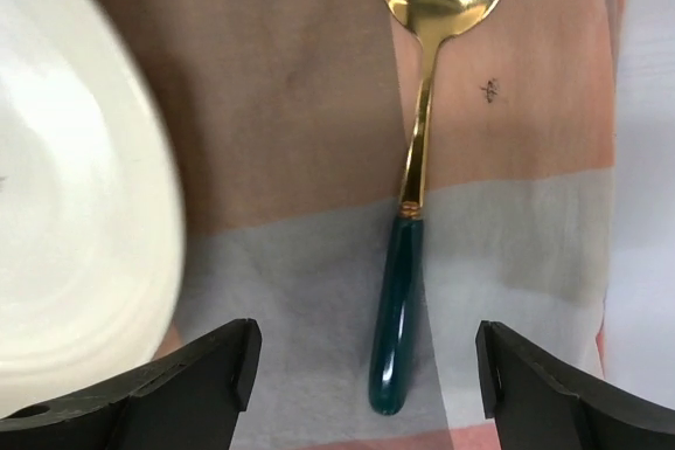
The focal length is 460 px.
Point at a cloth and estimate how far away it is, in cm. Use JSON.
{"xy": [284, 92], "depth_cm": 14.3}
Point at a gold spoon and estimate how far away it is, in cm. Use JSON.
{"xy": [437, 19], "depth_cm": 13.3}
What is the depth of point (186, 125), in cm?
14.7
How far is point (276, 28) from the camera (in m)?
0.136
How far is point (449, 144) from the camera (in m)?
0.150
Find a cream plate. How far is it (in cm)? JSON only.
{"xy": [91, 221], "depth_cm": 16.0}
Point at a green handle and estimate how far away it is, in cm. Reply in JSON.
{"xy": [398, 300], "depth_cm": 16.9}
